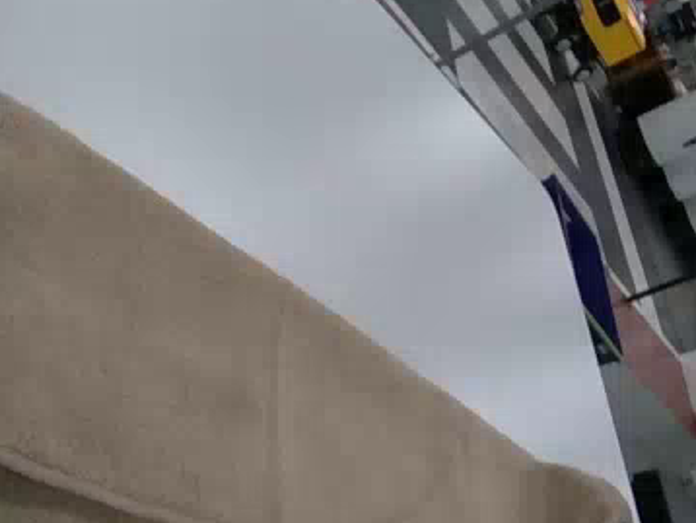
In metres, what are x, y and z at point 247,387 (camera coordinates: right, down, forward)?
(-0.048, 0.060, 0.358)

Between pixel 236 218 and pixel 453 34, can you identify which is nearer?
pixel 236 218

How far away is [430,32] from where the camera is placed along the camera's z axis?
4.143 metres

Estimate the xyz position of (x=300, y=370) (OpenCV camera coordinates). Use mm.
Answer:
(-25, 57, 397)

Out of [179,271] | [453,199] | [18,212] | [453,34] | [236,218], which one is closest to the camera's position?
[18,212]

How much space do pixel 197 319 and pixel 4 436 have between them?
117mm

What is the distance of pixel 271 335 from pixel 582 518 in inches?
13.60

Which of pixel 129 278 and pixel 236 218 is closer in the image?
pixel 129 278

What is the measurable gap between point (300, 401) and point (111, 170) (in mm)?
148

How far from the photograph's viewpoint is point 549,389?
781 millimetres

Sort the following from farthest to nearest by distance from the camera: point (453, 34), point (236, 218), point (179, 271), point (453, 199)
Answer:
point (453, 34) > point (453, 199) > point (236, 218) > point (179, 271)

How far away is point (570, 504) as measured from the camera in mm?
603

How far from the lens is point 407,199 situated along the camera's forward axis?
652mm

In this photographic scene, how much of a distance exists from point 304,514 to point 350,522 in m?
0.039

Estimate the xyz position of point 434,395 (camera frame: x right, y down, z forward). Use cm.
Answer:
(5.7, 9.0, 50.9)

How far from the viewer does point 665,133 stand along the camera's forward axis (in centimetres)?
784.7

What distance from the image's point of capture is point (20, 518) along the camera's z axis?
0.786ft

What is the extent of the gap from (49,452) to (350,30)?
20.32 inches

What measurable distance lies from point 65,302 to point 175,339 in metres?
0.058

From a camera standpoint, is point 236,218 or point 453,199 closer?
point 236,218

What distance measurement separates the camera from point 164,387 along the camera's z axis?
12.34 inches

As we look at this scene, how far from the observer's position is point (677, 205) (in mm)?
8089

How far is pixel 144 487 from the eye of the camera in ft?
0.936
